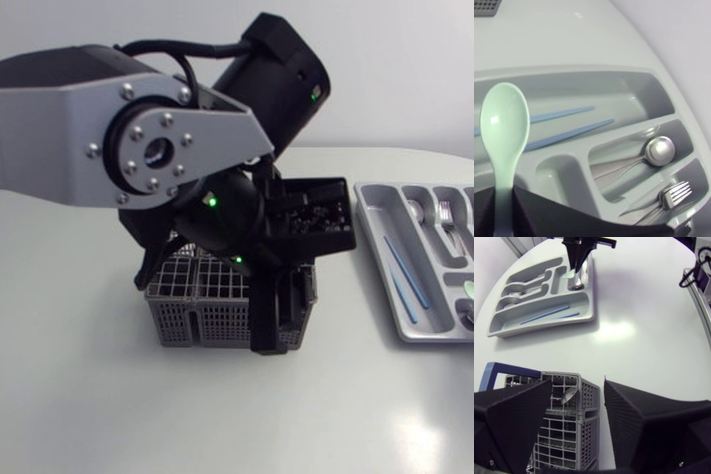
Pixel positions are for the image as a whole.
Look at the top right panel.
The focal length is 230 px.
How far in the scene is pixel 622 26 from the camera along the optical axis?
61.8 centimetres

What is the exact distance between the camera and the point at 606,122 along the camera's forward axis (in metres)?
0.320

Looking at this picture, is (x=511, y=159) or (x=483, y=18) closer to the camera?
(x=511, y=159)

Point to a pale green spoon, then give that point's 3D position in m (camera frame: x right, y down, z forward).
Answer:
(503, 122), at (-0.040, 0.002, 0.100)

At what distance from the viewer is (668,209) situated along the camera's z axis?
308 millimetres

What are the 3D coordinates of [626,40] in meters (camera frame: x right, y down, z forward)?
(0.097, -0.192, 0.563)

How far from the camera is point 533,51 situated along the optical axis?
0.311 m

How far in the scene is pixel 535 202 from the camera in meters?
0.072

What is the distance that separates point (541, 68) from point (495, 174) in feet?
0.524

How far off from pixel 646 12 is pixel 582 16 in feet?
0.905

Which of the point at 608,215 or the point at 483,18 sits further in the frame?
the point at 483,18

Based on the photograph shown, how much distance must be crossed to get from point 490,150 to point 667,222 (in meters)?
0.256

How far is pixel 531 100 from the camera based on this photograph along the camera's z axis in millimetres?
254

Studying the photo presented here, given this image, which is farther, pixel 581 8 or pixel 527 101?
pixel 581 8

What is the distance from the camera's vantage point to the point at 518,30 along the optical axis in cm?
31.9

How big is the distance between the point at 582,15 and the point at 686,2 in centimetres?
32.6

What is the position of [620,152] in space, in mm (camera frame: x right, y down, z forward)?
(38, 43, 302)

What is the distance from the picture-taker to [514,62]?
10.83 inches
